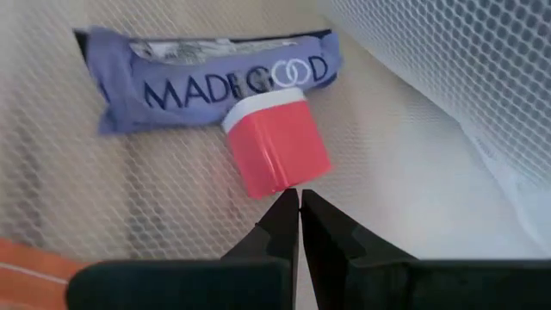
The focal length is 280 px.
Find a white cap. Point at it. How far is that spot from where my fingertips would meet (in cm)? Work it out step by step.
Where the fingertips would meet: pixel (301, 203), depth ≈ 10.9 cm
White cap: pixel (263, 101), depth ≈ 11.1 cm
Forward = object depth - fingertip depth = 11.1 - 10.9 = 0.2 cm
Right of the fingertips ≈ -1.5 cm
Down from the fingertips ≈ -4.0 cm
Total distance = √(forward² + right² + down²) = √(0.2² + (-1.5)² + (-4.0)²) = 4.3 cm
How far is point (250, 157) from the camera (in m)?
0.11
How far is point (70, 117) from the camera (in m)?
0.11
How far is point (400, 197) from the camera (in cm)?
17.2
